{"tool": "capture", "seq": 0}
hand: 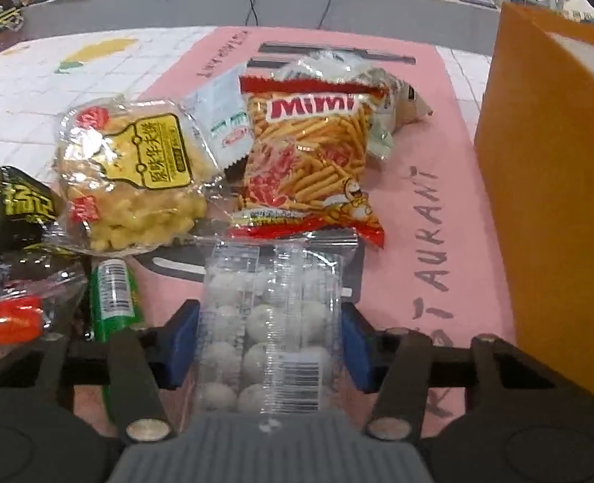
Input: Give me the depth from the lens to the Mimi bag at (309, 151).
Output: 7.4 inches from the camera.
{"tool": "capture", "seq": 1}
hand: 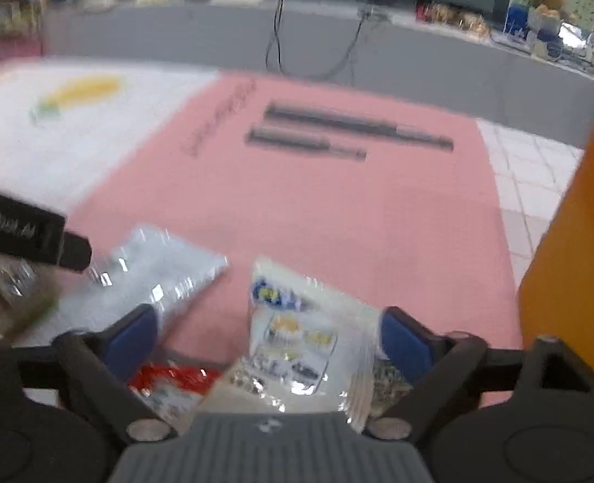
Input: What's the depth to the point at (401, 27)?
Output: Depth: 46.0 inches.
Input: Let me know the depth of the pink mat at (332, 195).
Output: Somewhere near 10.3 inches.
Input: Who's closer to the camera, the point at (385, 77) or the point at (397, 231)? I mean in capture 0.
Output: The point at (397, 231) is closer.
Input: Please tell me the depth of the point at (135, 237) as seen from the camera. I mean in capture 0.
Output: Roughly 7.5 inches from the viewpoint.
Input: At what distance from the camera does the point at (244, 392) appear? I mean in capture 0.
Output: The point at (244, 392) sits about 4.3 inches away.
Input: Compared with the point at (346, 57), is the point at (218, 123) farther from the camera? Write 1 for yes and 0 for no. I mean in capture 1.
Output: 0
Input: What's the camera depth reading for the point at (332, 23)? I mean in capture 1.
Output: The depth is 47.8 inches.
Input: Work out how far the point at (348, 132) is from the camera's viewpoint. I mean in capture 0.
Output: I'd estimate 7.7 inches.
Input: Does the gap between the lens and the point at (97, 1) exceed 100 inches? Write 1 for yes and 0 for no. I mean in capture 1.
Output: 0
